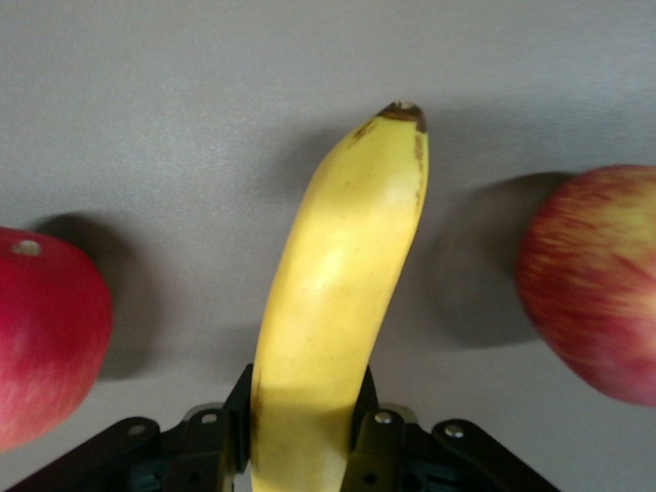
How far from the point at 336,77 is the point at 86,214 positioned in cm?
12.0

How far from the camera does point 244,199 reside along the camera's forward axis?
0.542 ft

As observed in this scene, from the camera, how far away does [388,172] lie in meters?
0.113

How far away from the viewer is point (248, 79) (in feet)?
0.504

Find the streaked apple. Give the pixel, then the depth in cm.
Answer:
[593, 277], 10.9 cm

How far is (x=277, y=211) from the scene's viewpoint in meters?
0.166

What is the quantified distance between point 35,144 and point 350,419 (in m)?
0.165

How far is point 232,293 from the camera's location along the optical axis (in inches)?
6.91

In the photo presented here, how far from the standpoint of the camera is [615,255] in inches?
4.16

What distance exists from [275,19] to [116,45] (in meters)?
0.063

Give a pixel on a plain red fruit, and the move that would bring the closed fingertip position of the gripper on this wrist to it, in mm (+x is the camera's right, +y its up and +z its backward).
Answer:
(40, 338), offset (-78, 35, 44)

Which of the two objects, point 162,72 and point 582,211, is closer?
point 582,211

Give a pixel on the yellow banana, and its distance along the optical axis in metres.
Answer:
[344,277], 0.112 metres

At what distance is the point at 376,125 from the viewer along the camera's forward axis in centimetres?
11.9

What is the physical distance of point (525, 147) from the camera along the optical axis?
156 mm

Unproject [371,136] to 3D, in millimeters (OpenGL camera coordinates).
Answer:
(12, 34, -117)

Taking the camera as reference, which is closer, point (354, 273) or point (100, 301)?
point (354, 273)

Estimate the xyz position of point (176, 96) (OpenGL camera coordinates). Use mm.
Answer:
(-61, 61, -156)

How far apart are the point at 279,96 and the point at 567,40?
0.110 metres

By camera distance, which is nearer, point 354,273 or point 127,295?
point 354,273
